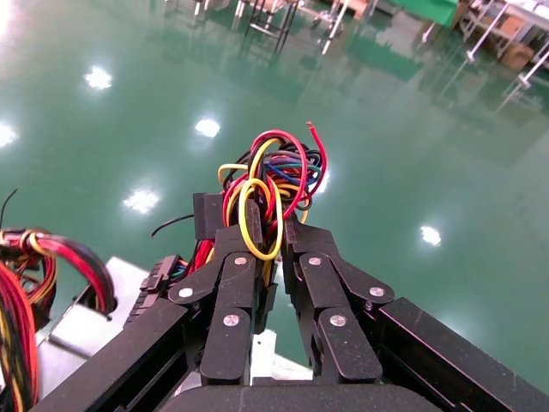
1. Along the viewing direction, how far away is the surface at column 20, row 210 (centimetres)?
Close to 134.4 centimetres.
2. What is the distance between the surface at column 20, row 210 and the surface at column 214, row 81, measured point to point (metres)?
Somewhere around 1.593 metres.
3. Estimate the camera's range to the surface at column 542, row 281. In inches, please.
The depth is 81.9 inches.
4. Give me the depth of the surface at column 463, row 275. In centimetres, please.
About 188.9 centimetres from the camera.
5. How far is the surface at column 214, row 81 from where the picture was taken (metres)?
About 2.554 metres.
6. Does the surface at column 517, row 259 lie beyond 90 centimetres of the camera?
Yes
